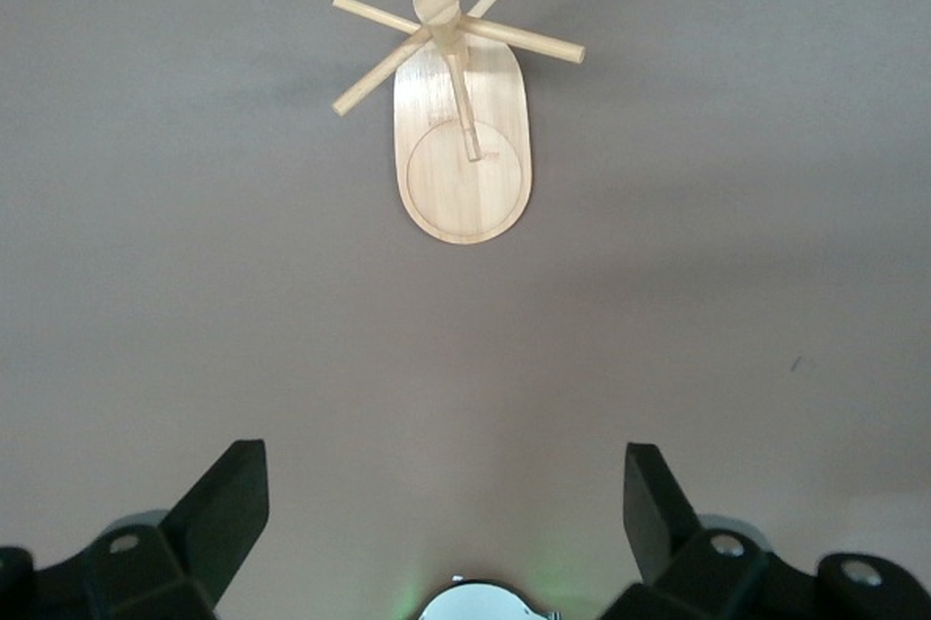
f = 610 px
wrist camera vertical offset from the gripper's centerline to the rack seen at [462, 101]
1: 152 mm down
2: 152 mm up
Answer:
2
Need depth of the rack seen at [462, 101] from the camera.
1: 1286 mm
2: 483 mm
3: 788 mm
4: 296 mm
Answer:
2
